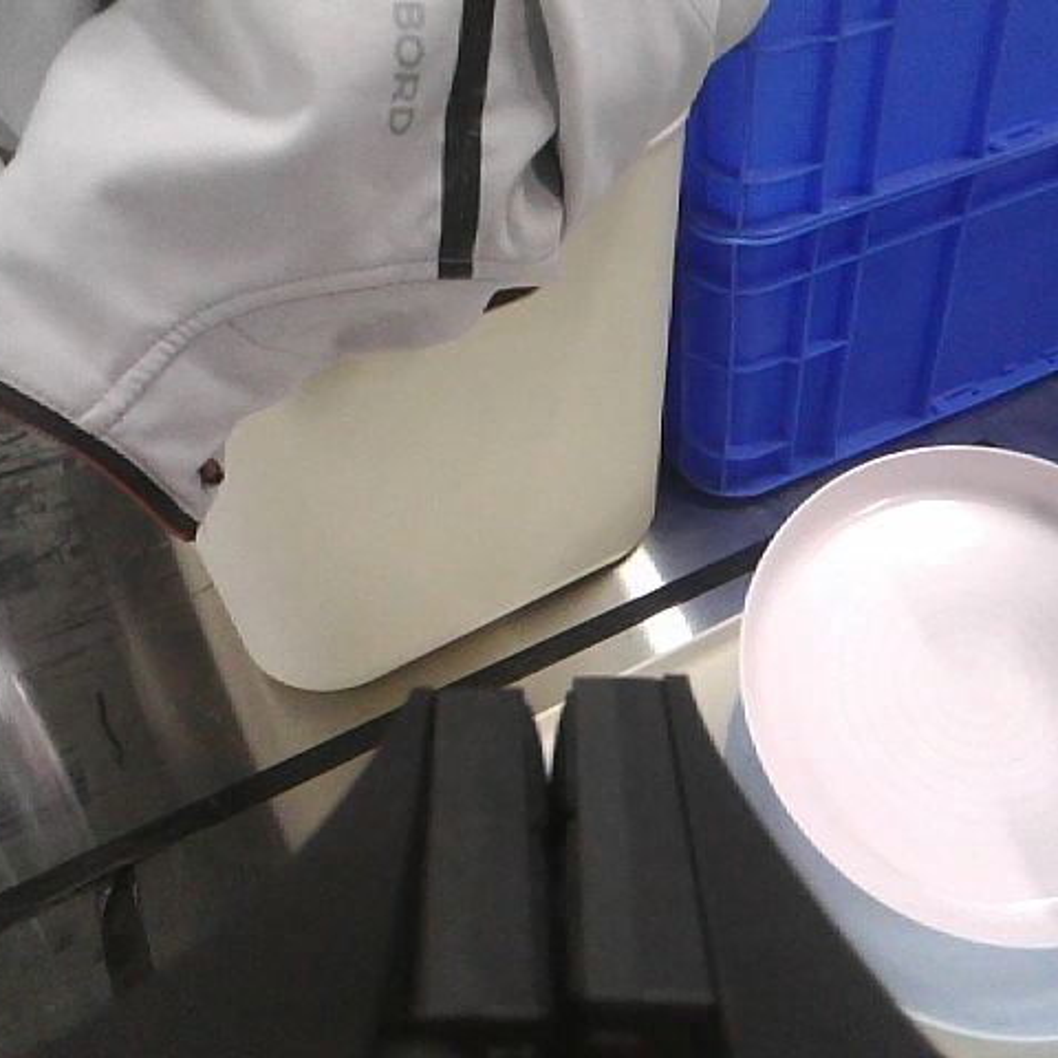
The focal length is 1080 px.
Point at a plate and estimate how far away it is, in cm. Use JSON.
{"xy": [1015, 759], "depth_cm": 39.5}
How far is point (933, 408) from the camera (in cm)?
63.2
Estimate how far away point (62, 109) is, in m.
0.292
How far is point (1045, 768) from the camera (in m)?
0.392
